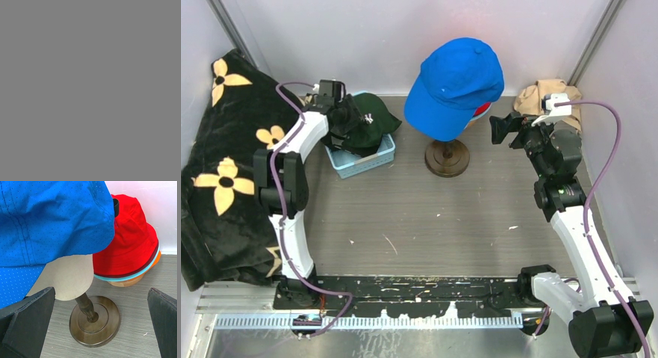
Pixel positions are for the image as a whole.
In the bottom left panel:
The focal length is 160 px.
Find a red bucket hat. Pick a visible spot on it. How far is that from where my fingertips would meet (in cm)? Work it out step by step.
Where the fingertips would meet: pixel (99, 290), depth ≈ 14.9 cm
Red bucket hat: pixel (129, 240), depth ≈ 38.8 cm
Ahead = object depth − fingertip depth = 38.8 − 14.9 = 23.9 cm
Right of the fingertips ≈ 6.7 cm
Down from the fingertips ≈ -9.3 cm
Straight-line distance = √(ahead² + right² + down²) = √(23.9² + 6.7² + (-9.3)²) = 26.5 cm
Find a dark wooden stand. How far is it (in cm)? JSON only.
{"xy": [94, 322], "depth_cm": 45.0}
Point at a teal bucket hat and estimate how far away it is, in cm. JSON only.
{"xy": [111, 278], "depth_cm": 44.2}
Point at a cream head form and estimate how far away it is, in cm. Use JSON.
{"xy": [67, 278], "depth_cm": 24.9}
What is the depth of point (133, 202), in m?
0.386
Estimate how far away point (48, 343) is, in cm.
46.6
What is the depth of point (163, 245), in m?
0.595
